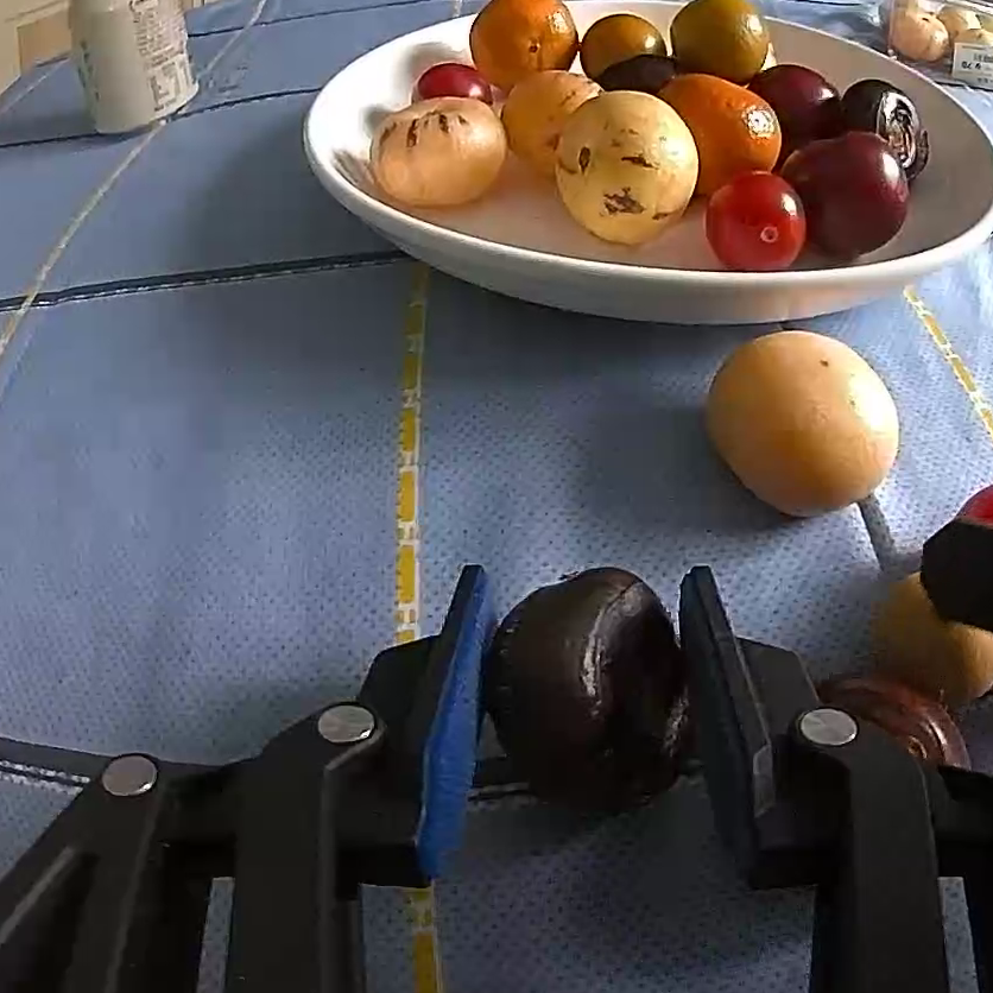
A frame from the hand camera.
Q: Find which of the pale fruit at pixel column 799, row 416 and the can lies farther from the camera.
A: can
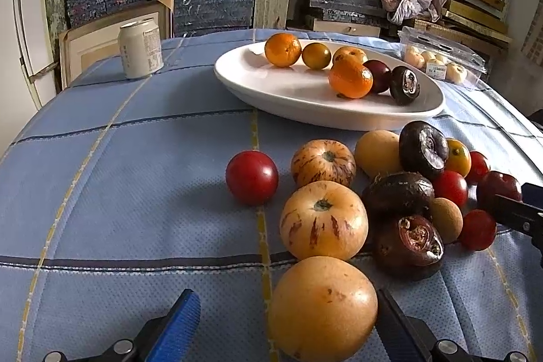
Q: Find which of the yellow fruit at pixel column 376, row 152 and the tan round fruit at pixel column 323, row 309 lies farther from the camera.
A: yellow fruit
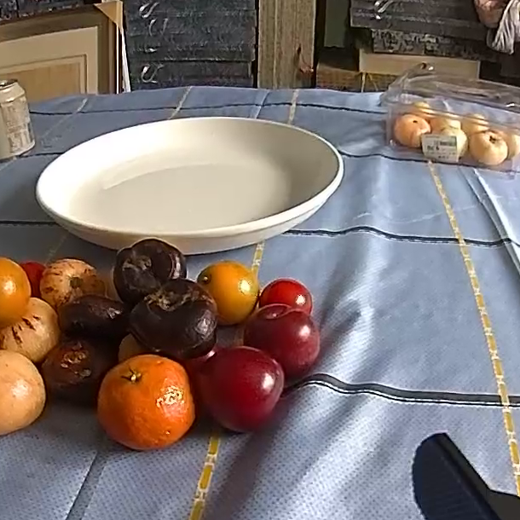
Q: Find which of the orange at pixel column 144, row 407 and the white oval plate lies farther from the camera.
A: white oval plate
